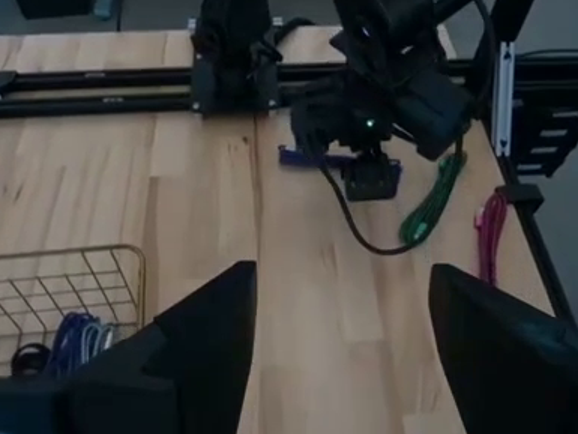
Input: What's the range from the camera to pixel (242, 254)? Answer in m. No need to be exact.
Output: Estimated at 0.59 m.
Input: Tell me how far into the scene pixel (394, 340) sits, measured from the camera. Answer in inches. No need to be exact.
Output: It's roughly 21 in from the lens.
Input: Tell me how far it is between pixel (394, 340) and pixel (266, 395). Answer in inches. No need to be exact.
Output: Just about 6 in.
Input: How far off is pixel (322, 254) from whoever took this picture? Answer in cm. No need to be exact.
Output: Close to 59 cm.
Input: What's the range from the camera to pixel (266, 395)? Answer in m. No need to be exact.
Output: Around 0.50 m.
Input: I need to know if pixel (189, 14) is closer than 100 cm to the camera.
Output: No.
